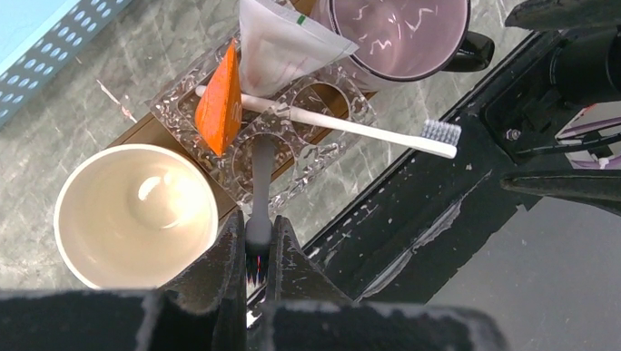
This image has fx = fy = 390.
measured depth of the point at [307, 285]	82mm.
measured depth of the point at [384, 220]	368mm.
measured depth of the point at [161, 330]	36mm.
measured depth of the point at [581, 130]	413mm.
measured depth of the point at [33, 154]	289mm.
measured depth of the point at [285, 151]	234mm.
